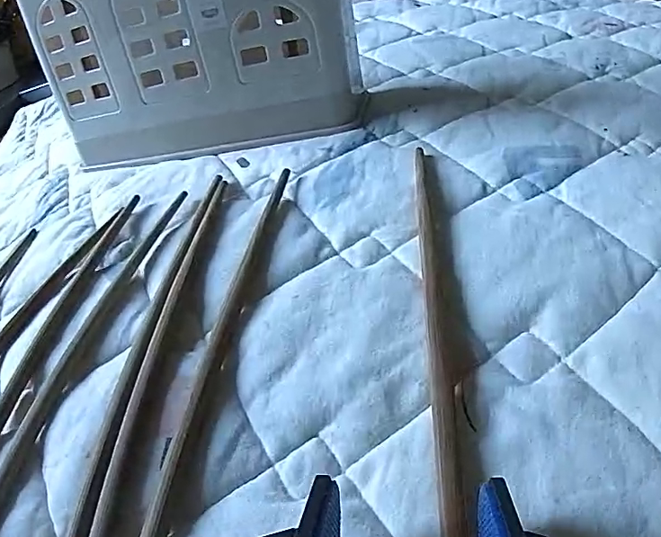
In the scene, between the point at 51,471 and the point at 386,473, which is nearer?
the point at 386,473

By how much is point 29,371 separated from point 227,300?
0.09 metres

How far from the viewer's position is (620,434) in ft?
0.43

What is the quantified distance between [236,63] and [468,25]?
0.24m

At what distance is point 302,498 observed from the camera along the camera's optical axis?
0.14 meters

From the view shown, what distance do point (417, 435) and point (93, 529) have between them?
0.326 feet

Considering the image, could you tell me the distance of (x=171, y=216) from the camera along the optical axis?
0.26 m

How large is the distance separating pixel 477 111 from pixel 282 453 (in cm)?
22.3

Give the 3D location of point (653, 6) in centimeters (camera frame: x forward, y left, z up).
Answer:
(44.6, -30.8, 28.0)

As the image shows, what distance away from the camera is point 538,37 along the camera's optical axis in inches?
15.28

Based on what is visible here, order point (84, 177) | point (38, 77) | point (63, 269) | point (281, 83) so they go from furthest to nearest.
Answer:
point (38, 77) → point (84, 177) → point (281, 83) → point (63, 269)

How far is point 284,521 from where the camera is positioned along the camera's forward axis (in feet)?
0.44

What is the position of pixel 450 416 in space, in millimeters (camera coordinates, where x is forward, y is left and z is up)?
(147, -33, -41)

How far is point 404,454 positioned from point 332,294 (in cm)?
7.2

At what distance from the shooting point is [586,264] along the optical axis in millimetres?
187

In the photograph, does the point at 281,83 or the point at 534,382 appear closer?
the point at 534,382

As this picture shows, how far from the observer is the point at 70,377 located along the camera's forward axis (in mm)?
196

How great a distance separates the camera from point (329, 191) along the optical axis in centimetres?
25.6

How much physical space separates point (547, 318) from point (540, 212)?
62mm

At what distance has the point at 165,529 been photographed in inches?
5.49

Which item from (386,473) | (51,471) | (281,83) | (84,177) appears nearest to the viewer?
(386,473)

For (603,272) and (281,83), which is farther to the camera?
(281,83)

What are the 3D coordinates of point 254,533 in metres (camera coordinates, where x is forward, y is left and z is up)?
(0.134, 0.022, -0.069)
